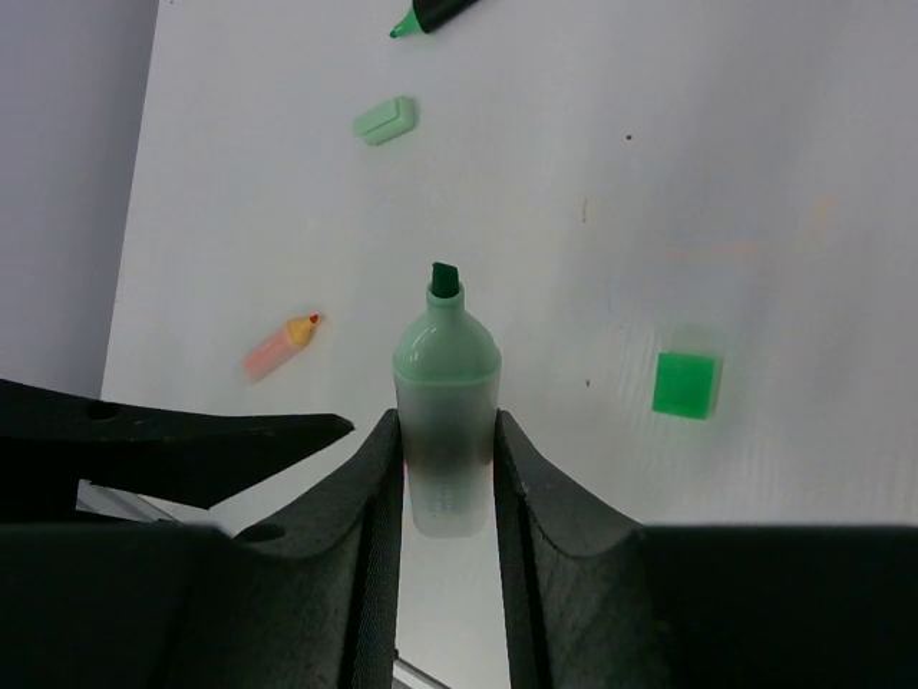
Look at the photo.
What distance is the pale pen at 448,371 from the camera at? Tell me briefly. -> Roughly 4.6in from the viewpoint.
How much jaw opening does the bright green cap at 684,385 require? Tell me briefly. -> 1.2in
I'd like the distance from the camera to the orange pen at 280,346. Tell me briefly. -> Around 17.2in.
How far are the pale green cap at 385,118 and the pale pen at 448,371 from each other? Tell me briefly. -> About 12.5in apart.
